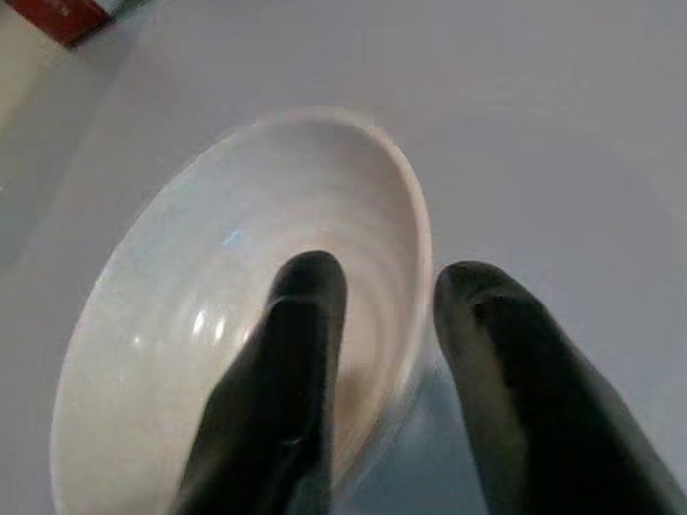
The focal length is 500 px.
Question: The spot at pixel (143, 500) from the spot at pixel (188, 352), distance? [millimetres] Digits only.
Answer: 52

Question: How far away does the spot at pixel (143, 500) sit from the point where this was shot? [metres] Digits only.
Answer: 0.167

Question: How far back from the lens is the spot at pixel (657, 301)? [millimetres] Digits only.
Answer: 138

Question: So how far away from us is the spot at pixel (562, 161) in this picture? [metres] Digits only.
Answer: 0.176

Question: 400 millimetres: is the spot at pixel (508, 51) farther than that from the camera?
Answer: no

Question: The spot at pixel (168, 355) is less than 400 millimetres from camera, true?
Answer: yes

